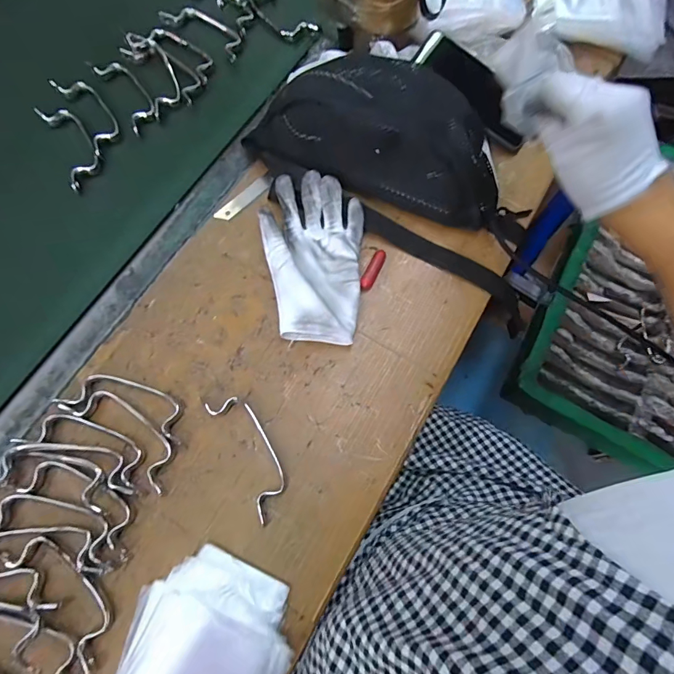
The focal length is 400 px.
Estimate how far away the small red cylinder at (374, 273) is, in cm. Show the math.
Edges: (383, 250), (362, 291)
Physical size ≈ 5.0 cm
Size in the image = √((383 − 362)² + (291 − 250)²) = 46 px
Distance = focal length × physical size ÷ size in the image = 400 × 5.0 ÷ 46 = 43.5 cm
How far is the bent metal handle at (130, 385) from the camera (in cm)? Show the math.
Edges: (58, 401), (170, 429)
Physical size ≈ 11.2 cm
Size in the image = √((170 − 58)² + (429 − 401)²) = 115 px
Distance = focal length × physical size ÷ size in the image = 400 × 11.2 ÷ 115 = 39.0 cm
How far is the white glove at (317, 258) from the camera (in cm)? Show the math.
Edges: (313, 170), (304, 341)
Physical size ≈ 18.0 cm
Size in the image = √((313 − 304)² + (341 − 170)²) = 171 px
Distance = focal length × physical size ÷ size in the image = 400 × 18.0 ÷ 171 = 42.1 cm
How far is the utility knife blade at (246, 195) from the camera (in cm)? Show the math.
Edges: (219, 219), (271, 177)
Physical size ≈ 7.8 cm
Size in the image = √((271 − 219)² + (219 − 177)²) = 67 px
Distance = focal length × physical size ÷ size in the image = 400 × 7.8 ÷ 67 = 46.6 cm
